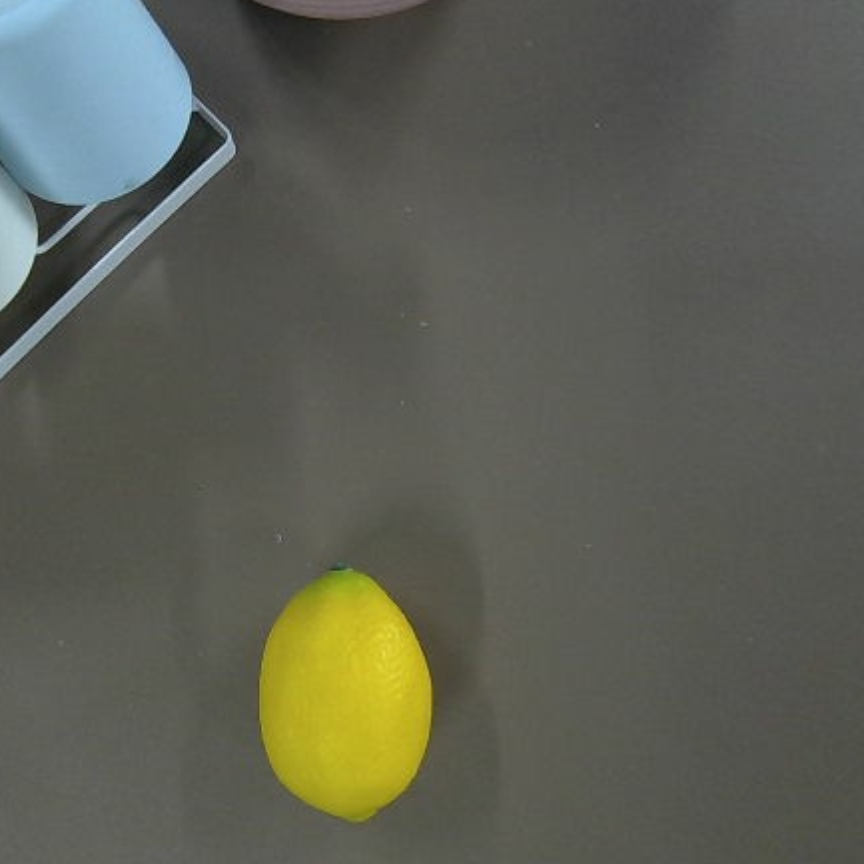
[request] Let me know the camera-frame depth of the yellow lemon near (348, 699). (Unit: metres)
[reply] 0.330 m
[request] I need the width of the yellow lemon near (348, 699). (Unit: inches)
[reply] 2.5 in
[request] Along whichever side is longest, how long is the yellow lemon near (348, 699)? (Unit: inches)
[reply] 3.5 in
